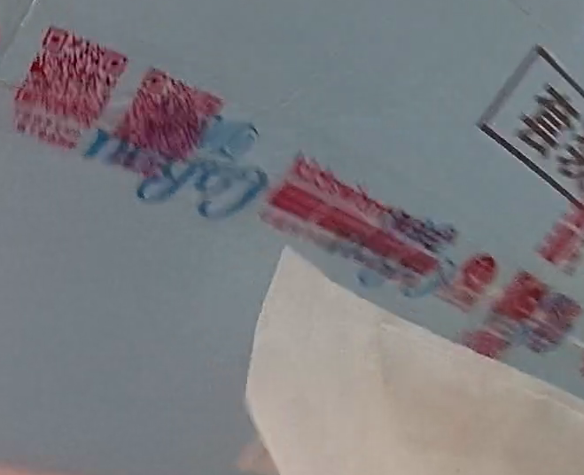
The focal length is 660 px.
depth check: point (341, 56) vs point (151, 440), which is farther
Point (151, 440).
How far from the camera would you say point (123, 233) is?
0.198 metres.
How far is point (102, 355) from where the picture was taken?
0.219 metres.
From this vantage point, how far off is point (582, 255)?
0.272 metres.
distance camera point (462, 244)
0.247 metres.
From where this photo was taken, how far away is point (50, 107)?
0.170 metres.
